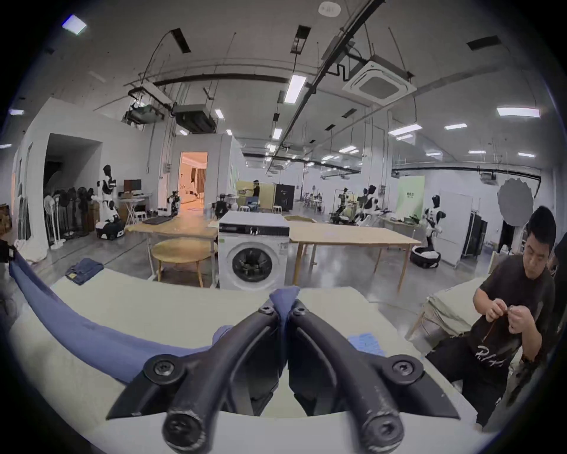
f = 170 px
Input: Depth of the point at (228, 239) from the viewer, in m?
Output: 1.28 meters
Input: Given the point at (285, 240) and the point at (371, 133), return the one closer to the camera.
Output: the point at (285, 240)
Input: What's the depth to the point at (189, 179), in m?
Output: 5.70 meters
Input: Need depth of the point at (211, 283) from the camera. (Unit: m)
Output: 1.78 meters
